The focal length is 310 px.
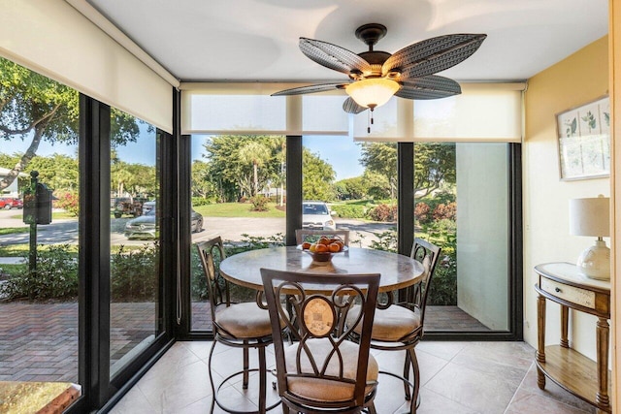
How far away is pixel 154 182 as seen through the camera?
2.73m

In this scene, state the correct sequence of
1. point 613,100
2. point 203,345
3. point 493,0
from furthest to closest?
1. point 203,345
2. point 493,0
3. point 613,100

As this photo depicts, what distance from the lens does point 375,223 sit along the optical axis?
3.04 metres

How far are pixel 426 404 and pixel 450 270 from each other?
1399 millimetres

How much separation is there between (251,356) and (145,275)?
1.13 m

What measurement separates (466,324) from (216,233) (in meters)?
2.58

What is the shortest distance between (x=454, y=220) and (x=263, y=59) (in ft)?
7.49

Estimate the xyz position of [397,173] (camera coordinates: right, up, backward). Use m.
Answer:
(0.83, 0.33, -3.02)

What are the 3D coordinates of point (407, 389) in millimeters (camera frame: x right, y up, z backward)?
(651, -1230, -2121)

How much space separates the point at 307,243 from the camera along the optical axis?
2.29 m

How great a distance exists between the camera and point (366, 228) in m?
3.05

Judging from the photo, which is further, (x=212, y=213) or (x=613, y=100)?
(x=212, y=213)

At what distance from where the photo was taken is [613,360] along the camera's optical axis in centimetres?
104

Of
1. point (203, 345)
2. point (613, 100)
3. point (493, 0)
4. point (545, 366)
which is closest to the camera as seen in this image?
point (613, 100)

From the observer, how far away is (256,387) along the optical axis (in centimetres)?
224

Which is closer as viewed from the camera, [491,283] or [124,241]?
[124,241]

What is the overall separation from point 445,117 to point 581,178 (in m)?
1.13

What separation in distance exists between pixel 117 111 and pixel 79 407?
190 cm

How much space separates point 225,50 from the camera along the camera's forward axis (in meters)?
2.33

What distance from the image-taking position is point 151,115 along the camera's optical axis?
247 cm

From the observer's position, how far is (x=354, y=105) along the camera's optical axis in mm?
2143

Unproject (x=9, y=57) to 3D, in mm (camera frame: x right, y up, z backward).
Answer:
(-1288, 639, -1345)

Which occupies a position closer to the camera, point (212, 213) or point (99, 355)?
point (99, 355)
